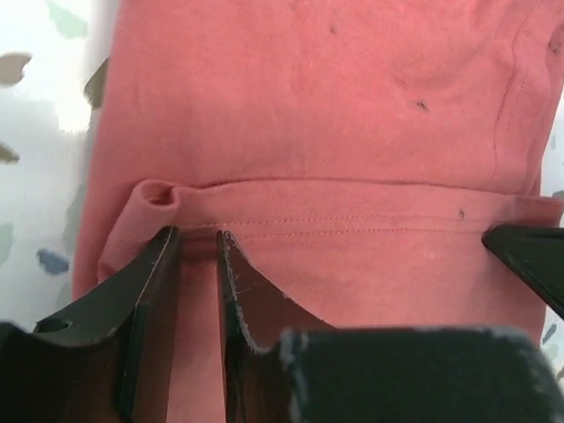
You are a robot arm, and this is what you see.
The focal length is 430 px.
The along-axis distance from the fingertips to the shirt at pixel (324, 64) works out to 66 millimeters.
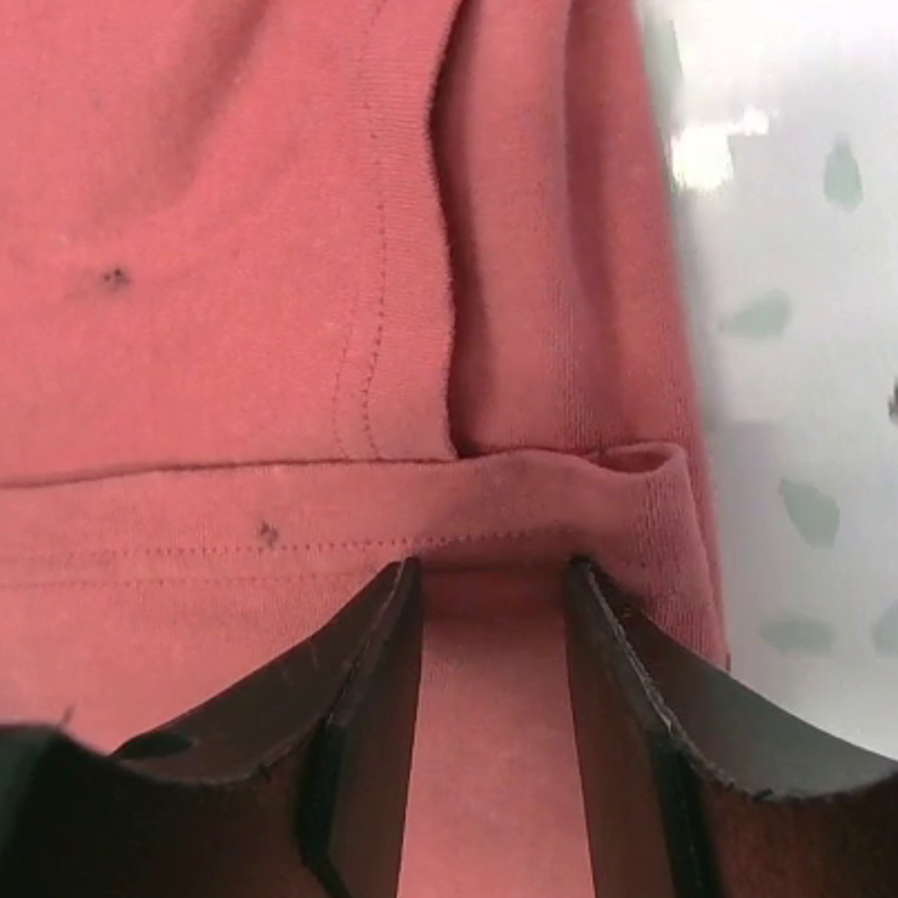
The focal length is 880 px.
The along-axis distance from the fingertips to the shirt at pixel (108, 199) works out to 56 millimeters.
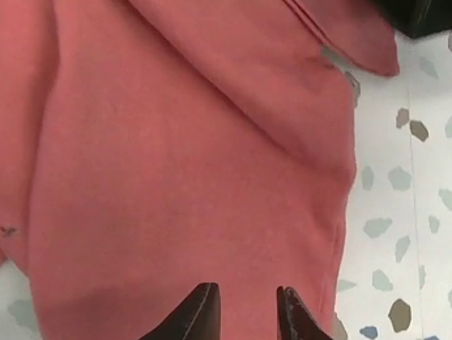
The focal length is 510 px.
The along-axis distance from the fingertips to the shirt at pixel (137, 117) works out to 78 millimeters.
